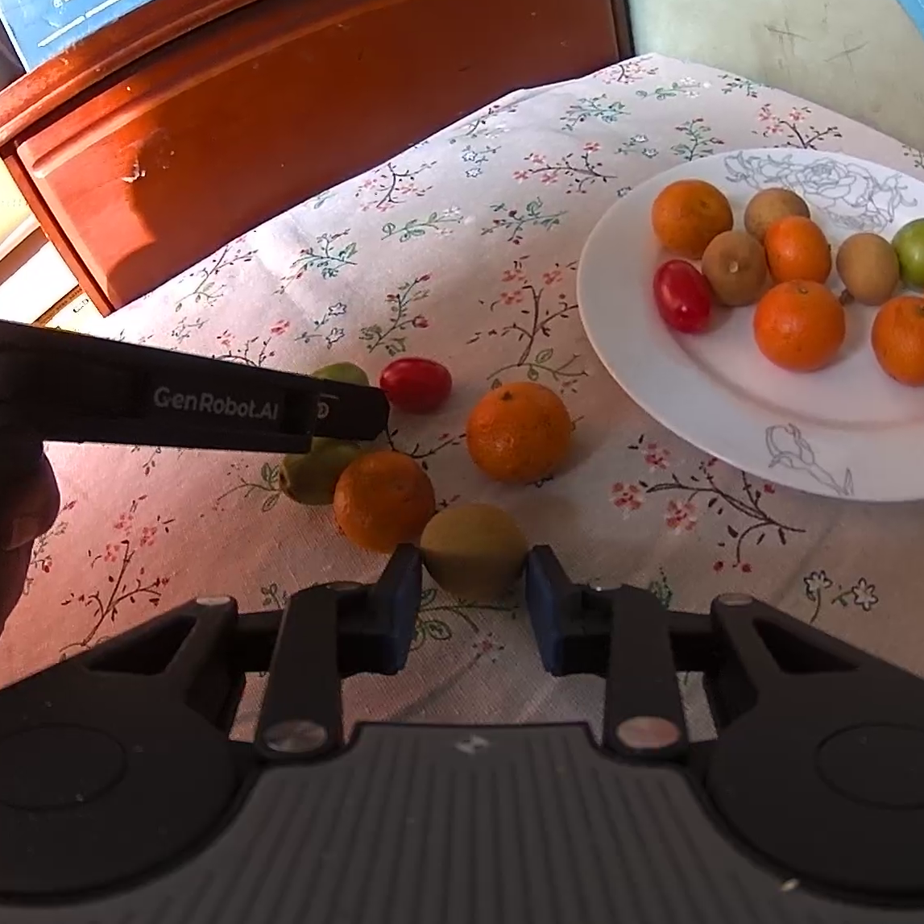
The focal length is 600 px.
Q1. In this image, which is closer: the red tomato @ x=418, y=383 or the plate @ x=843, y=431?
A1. The plate

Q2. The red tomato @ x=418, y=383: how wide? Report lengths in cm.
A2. 2.7 cm

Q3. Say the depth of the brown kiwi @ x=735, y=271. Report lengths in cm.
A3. 19.9 cm

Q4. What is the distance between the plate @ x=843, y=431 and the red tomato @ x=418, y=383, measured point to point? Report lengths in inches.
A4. 5.8 in

